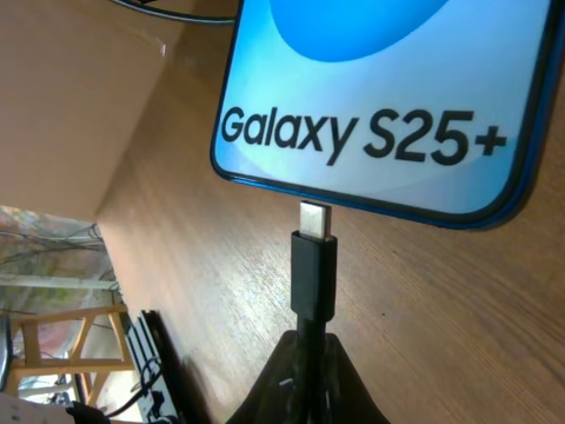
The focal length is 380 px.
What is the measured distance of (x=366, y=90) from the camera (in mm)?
69

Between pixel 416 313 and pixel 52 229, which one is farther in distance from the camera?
pixel 52 229

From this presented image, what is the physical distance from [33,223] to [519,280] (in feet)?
8.13

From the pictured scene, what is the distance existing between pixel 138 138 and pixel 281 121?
2.463 ft

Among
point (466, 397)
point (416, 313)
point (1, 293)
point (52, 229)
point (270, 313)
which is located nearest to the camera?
point (466, 397)

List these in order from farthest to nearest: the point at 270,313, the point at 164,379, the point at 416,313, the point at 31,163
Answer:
the point at 31,163 → the point at 164,379 → the point at 270,313 → the point at 416,313

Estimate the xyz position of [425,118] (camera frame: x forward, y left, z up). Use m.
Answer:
(0.061, -0.024, 0.015)

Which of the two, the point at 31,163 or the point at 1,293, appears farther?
the point at 1,293

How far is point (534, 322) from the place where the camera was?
241mm

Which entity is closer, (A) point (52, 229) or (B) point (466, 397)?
(B) point (466, 397)

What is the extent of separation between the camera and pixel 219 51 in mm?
613

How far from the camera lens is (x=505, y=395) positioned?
9.64 inches

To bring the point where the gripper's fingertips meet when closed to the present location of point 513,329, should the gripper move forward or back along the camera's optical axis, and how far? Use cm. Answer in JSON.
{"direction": "forward", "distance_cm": 15.5}

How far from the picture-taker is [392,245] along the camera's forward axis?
12.92 inches

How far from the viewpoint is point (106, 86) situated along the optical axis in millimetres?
725

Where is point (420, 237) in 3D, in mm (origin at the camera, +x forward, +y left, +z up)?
(311, -116, -21)

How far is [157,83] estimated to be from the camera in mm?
757

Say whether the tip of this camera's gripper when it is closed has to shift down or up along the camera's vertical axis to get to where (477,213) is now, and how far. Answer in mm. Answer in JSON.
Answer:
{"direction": "up", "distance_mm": 34}

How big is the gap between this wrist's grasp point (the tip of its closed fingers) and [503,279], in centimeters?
22.4

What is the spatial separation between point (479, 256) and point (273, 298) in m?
0.22

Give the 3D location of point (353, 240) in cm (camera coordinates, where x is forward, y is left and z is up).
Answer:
(35.9, -6.8, -2.7)

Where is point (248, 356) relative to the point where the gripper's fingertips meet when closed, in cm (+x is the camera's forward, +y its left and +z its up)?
(33.4, 4.4, -12.5)

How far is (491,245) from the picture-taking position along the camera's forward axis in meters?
0.27

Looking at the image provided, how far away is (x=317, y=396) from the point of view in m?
0.08

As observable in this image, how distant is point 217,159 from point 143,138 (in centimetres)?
71.0

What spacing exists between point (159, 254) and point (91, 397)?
1.77m
